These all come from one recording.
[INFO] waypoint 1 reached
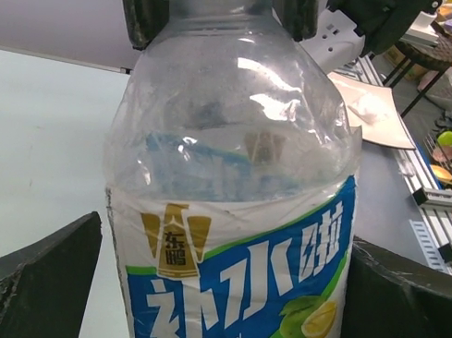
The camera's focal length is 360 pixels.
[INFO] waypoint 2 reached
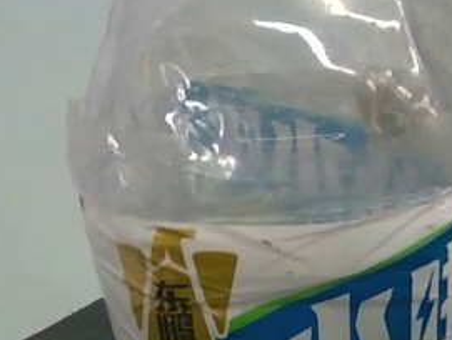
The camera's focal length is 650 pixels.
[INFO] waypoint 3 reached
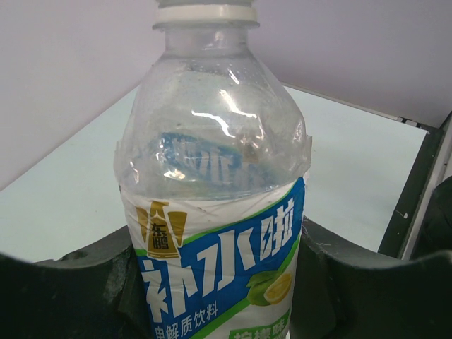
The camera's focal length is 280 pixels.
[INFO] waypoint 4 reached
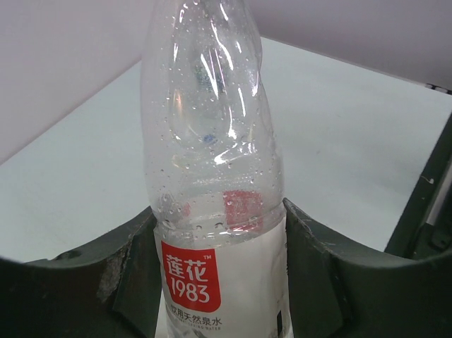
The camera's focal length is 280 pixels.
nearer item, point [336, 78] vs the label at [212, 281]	the label at [212, 281]
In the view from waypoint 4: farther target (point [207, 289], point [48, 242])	point [48, 242]
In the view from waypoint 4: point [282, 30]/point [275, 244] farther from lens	point [282, 30]
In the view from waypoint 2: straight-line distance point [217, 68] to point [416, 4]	3 cm
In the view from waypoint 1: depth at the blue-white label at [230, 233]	8 cm
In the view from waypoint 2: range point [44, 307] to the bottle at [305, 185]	48 cm
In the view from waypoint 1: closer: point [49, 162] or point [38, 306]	point [38, 306]
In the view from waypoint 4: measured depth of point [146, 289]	10 cm
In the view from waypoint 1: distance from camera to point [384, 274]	9 cm
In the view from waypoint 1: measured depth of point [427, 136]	252 cm
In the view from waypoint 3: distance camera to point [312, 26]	65 cm
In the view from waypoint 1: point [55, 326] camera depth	10 cm
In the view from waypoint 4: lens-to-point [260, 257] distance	10 cm
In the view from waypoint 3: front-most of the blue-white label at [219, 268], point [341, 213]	the blue-white label at [219, 268]
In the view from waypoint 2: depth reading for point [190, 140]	8 cm
